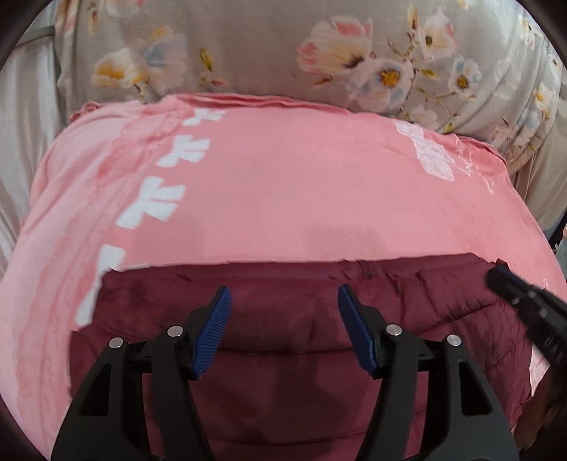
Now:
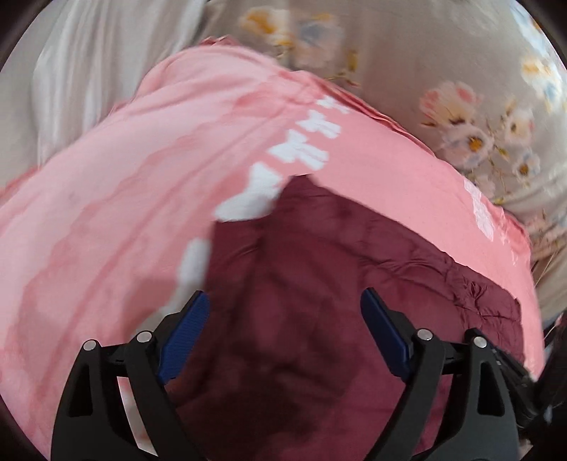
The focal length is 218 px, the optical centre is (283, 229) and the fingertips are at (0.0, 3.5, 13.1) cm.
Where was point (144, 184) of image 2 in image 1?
[39, 306]
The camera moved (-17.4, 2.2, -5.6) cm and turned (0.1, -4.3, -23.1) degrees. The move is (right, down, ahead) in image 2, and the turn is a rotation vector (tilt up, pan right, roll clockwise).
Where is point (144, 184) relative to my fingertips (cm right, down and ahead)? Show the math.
In image 1: (39, 306)
Lens distortion: too large to triangulate
Depth by eye ≈ 21.5 cm
Right of the camera ≈ -16.4 cm
Down from the camera ≈ -5.3 cm
From the fingertips = (right, down, depth) - fingertips = (-16.4, -5.3, 21.5) - (0.0, 3.5, 13.1) = (-16.4, -8.8, 8.4) cm
Would closing now pinch that exact spot? no
